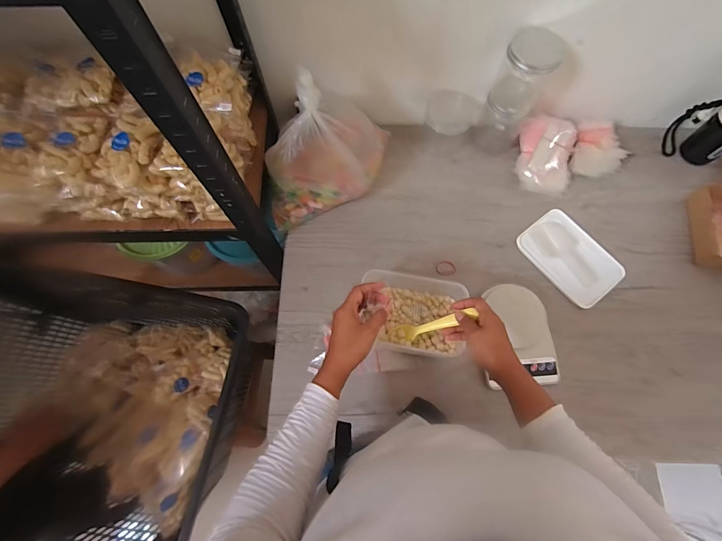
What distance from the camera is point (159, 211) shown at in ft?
1.991

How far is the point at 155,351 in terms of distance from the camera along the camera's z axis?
0.875 meters

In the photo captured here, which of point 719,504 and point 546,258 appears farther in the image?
point 719,504

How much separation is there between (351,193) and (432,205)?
0.565 feet

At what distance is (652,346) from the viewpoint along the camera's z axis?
0.658 m

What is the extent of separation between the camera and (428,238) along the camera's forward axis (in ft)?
2.418

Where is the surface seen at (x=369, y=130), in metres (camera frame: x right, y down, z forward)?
(0.017, -0.268, 0.694)

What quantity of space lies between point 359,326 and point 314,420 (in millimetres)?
131

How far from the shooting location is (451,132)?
76.0 cm

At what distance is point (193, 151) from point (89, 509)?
38.52 inches

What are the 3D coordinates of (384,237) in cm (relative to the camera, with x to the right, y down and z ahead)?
(4.8, -6.9, 74.7)

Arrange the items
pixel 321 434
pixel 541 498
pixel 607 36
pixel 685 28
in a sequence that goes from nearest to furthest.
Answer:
pixel 541 498, pixel 321 434, pixel 685 28, pixel 607 36

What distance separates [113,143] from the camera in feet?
1.714

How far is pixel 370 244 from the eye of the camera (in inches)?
29.32

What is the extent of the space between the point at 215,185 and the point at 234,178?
0.035 meters

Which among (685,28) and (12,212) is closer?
(12,212)

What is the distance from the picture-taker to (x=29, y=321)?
2.731 ft

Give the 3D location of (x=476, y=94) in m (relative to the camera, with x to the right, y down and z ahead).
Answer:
(0.225, -0.343, 0.711)

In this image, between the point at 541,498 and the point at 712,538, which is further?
the point at 712,538

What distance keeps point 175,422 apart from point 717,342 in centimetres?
101.9

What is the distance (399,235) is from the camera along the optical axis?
74.5 centimetres

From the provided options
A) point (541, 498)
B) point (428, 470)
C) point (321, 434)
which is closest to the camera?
point (541, 498)

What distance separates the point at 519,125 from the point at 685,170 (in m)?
0.368
